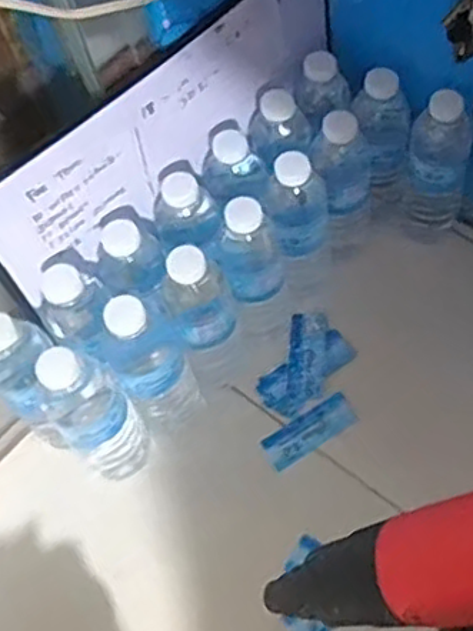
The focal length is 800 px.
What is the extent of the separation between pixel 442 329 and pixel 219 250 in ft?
0.857

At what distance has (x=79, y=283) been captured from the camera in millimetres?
682

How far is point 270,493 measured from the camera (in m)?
0.786

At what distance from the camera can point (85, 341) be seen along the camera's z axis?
27.55 inches

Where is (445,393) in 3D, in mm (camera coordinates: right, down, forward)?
(213, 79, 807)

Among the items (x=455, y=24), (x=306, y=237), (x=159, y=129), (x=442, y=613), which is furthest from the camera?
(x=306, y=237)

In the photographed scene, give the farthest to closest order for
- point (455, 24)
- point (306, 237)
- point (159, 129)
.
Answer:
point (306, 237), point (159, 129), point (455, 24)

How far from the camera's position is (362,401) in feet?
2.672

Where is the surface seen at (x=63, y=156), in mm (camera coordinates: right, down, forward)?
(-134, -126, 646)

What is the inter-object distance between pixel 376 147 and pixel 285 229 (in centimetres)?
13.1

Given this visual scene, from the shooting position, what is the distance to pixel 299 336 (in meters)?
0.848

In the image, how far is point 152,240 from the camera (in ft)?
2.395

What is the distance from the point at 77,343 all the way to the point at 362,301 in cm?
30.2

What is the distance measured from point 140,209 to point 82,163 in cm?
9.2

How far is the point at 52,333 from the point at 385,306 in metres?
0.338

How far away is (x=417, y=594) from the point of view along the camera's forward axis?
478 millimetres

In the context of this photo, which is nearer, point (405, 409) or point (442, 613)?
point (442, 613)

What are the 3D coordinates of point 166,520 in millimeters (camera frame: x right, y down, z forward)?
(-63, 191, 783)

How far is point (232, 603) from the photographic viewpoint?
741 mm

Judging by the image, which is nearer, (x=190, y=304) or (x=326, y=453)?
(x=190, y=304)

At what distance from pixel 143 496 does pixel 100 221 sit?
26.7 centimetres

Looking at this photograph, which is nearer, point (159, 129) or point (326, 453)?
point (159, 129)

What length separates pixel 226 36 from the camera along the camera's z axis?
0.685 metres
